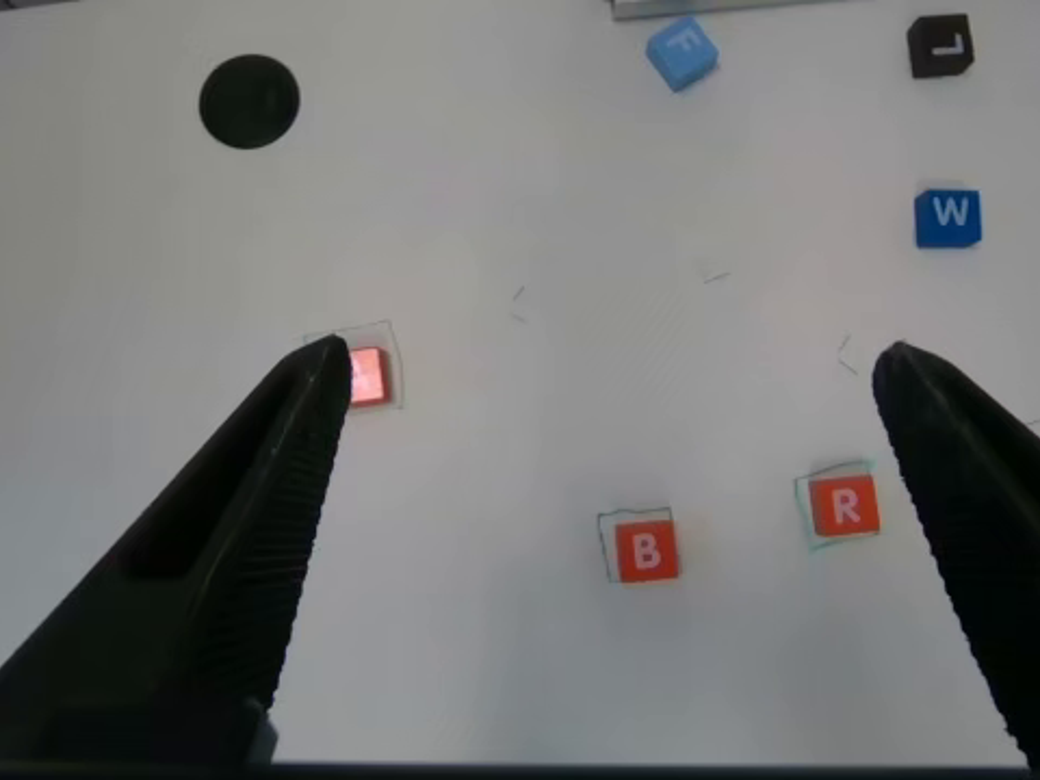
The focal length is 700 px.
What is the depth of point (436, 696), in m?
0.37
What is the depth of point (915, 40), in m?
0.40
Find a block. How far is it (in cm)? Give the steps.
Pixel: (683, 55)
Endpoints: (657, 71), (705, 36)
Apparent size = sqrt((705 - 657)^2 + (71 - 36)^2) = 59 px
Physical size ≈ 3.2 cm
Distance = focal length * physical size / apparent size = 700 * 3.2 / 59 = 38.0 cm
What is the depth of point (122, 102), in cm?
40.6
